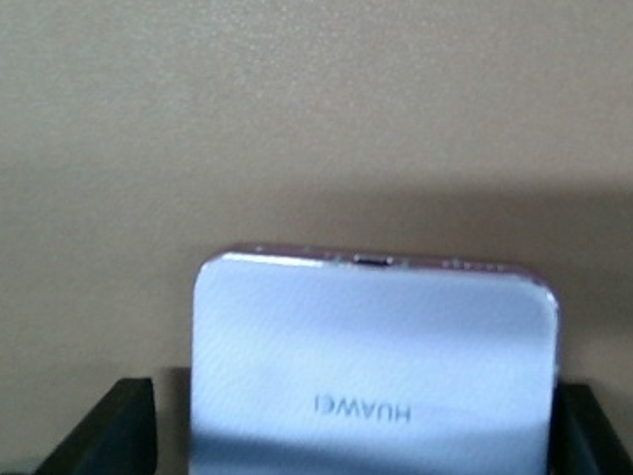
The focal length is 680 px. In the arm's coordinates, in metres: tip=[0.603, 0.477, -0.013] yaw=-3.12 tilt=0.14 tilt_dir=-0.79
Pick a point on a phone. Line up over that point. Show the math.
Phone: at (370, 416)
Where the gripper would land: (362, 400)
Error right in the image: about 0.006 m
Error up in the image: about 0.008 m, after correcting for the viewing angle (in raw pixels, the point is below the landing spot)
Image right, in the arm's axes = (cos(yaw), sin(yaw)) = (cos(-3.12), sin(-3.12)) = (-1.000, -0.022)
Image up, in the arm's axes = (-sin(yaw), cos(yaw)) = (0.022, -1.000)
Move = error right * image right + error up * image up = 0.006 * (-1.000, -0.022) + 0.008 * (0.022, -1.000) = (-0.006, -0.008) m
Goal = tip + move = (0.603, 0.477) + (-0.006, -0.008) = (0.597, 0.469) m
Distance to move = sqrt((-0.006)^2 + (-0.008)^2) = 0.010 m
Lined up before moving (within 0.02 m)? 0.010 < 0.02, so yes
